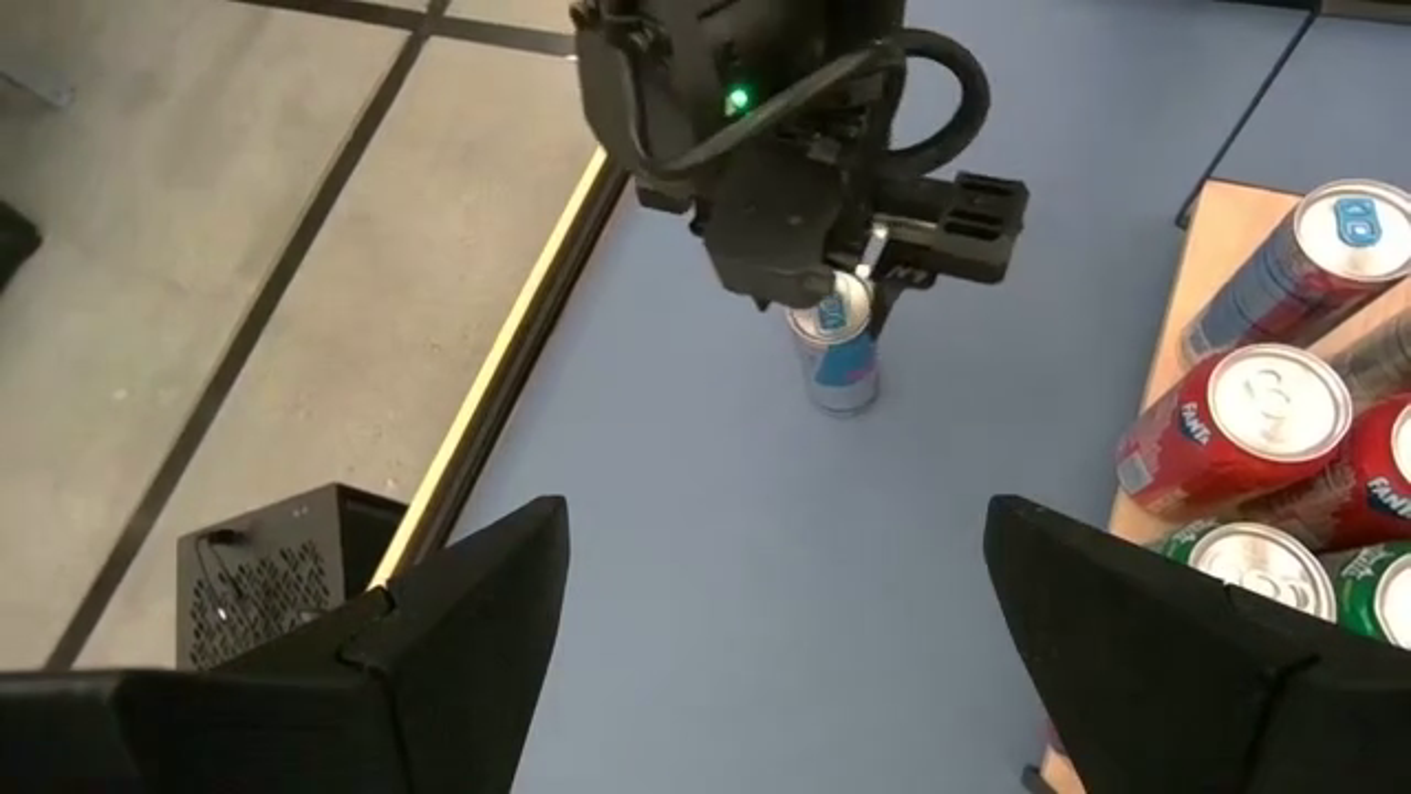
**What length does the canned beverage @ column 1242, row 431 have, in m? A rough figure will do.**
I'd guess 0.11 meters.

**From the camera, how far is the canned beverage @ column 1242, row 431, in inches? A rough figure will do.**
The camera is 12 inches from the canned beverage @ column 1242, row 431.

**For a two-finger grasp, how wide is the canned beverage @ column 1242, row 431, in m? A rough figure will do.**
The canned beverage @ column 1242, row 431: about 0.06 meters.

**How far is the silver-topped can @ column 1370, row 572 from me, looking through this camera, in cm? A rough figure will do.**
It's 29 centimeters away.

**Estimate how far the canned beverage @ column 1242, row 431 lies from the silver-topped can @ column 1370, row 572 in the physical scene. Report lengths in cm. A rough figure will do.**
roughly 7 centimeters

